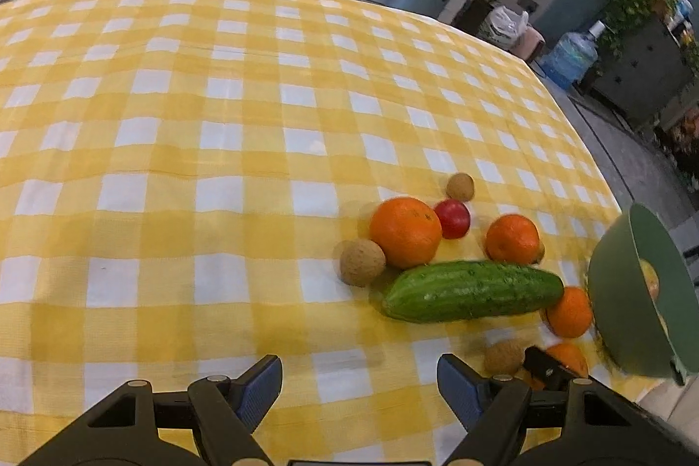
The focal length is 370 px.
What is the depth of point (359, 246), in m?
0.21
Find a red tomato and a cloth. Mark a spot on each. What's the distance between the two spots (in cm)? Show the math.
Red tomato: at (451, 211), depth ≈ 25.7 cm
Cloth: at (179, 151), depth ≈ 21.1 cm
Difference across the image ≈ 18.8 cm
Depth difference = 25.7 - 21.1 = 4.6 cm
Straight-line distance = sqrt(difference across the image^2 + depth difference^2) = sqrt(18.8^2 + 4.6^2) = 19.4 cm
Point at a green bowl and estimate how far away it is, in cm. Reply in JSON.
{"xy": [628, 324], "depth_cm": 26.0}
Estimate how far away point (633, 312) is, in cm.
25.2
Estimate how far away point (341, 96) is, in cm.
29.7
